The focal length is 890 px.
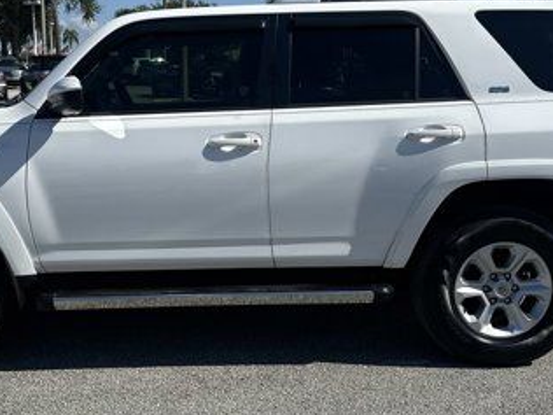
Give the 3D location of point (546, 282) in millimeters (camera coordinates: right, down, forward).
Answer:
(1423, 396, 4843)

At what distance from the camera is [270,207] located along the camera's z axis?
461cm

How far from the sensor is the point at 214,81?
4.67m

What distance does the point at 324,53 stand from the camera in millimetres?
4730

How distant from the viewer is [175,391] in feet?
14.7

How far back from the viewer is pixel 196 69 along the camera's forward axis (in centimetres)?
470

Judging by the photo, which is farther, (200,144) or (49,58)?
(49,58)

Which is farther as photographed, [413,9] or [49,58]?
[49,58]

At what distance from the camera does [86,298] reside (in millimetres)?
4553

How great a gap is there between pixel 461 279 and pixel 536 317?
1.51ft

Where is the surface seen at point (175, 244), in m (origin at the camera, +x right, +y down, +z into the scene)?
(-0.52, 0.19, 4.61)

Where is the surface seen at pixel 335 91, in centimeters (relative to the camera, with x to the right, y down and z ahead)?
(30, -61, 470)

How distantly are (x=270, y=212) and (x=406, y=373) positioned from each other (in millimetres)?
1113

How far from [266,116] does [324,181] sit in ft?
1.46

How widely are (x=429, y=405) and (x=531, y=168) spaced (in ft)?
4.39

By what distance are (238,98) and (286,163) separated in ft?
1.40

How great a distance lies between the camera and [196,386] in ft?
14.9

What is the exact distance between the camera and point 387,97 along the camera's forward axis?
4.72 meters

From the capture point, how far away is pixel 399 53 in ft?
15.7

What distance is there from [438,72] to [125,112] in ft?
5.46

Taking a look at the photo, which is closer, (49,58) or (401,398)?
(401,398)
